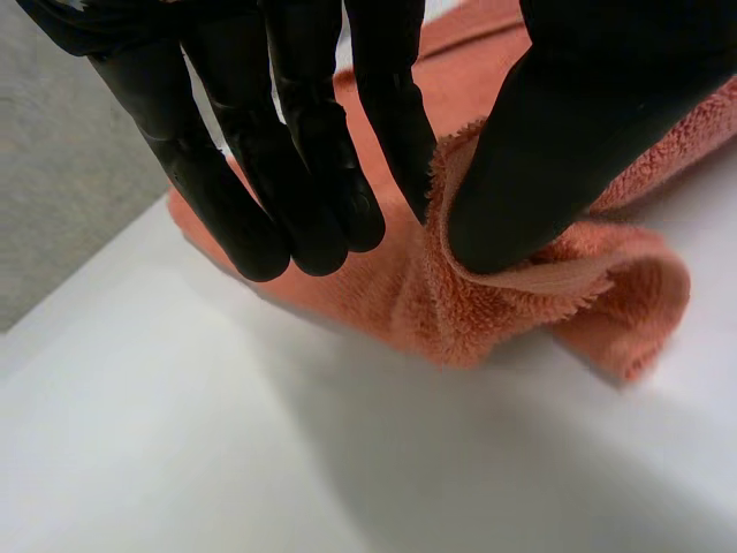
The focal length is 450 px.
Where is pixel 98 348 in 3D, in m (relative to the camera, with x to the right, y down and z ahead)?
(-0.204, 0.051, 0.338)

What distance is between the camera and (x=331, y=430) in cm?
17.5

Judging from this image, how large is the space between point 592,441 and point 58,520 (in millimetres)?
250

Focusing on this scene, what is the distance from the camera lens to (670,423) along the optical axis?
0.128 metres

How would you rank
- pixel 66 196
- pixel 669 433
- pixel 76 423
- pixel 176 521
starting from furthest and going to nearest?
pixel 66 196
pixel 76 423
pixel 176 521
pixel 669 433

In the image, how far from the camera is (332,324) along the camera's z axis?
0.709 ft

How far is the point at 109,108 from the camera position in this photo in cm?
51.0

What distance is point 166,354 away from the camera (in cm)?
27.7

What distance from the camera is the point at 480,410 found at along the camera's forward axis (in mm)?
152

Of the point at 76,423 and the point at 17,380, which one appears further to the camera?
the point at 17,380

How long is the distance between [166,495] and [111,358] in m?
0.153

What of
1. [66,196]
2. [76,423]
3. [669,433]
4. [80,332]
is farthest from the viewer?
[66,196]

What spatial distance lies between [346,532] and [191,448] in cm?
9.7

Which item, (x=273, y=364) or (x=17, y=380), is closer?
(x=273, y=364)

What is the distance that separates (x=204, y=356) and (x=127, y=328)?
0.394ft

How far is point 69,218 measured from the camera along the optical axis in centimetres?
52.5

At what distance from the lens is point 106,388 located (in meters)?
0.286

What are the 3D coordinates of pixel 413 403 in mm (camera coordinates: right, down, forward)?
(16, 45, 165)

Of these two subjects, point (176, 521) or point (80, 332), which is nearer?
point (176, 521)

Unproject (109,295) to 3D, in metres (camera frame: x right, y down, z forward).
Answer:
(-0.236, 0.014, 0.409)

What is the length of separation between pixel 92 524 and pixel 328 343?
13.9 cm

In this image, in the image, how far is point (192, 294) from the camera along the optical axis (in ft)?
1.026

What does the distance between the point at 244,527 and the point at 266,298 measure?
0.123 m
